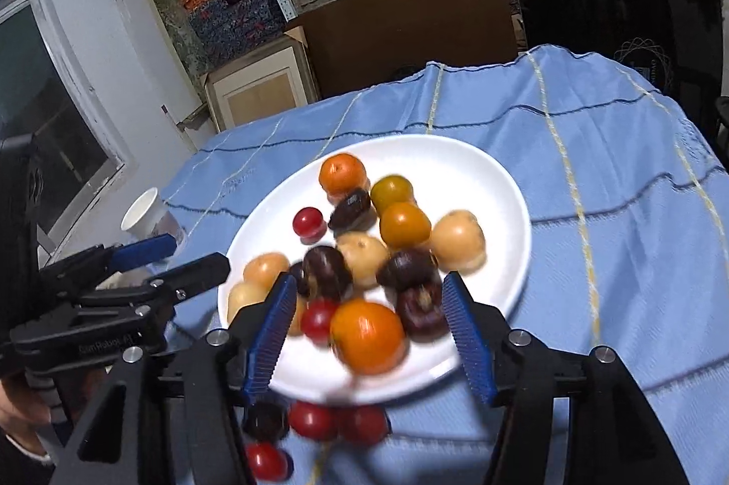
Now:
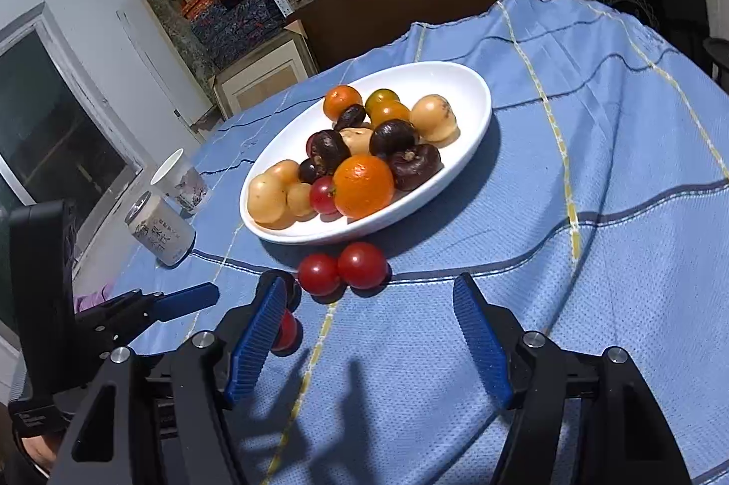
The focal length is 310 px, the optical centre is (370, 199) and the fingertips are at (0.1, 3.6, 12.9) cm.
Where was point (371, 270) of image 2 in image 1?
[369, 428]
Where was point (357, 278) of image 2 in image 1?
[354, 436]
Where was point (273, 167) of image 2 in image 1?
[258, 261]
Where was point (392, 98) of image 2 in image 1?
[406, 194]
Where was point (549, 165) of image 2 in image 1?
[576, 327]
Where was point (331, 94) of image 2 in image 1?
[330, 165]
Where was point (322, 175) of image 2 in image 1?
[317, 298]
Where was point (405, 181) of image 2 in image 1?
[416, 332]
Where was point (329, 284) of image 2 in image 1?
[324, 435]
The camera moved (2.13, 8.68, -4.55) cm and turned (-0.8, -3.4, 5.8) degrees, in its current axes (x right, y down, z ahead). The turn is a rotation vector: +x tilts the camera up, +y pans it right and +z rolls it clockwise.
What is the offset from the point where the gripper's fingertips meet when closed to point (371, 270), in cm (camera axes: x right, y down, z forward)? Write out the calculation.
In image 1: (369, 428)
Lens distortion: too large to triangulate
Depth by eye ≈ 18.0 cm
Right of the camera = (x - centre x) * depth / focal length = (371 - 370) * 18.0 / 310 = 0.1 cm
Down from the camera = (y - centre y) * depth / focal length = (270 - 199) * 18.0 / 310 = 4.1 cm
From the fingertips = (right, down, depth) - fingertips = (0.1, 4.1, 18.0) - (0.1, 3.6, 12.9) = (0.0, 0.5, 5.1) cm
Would closing now pinch that exact spot? no
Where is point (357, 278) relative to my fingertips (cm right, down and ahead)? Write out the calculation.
In image 1: (354, 436)
Lens distortion: too large to triangulate
Depth by eye ≈ 18.1 cm
Right of the camera ≈ -0.8 cm
Down from the camera ≈ 4.8 cm
From the fingertips = (right, down, depth) - fingertips = (-0.8, 4.8, 18.1) - (0.1, 3.6, 12.9) = (-0.9, 1.2, 5.2) cm
Would closing now pinch that exact spot? no
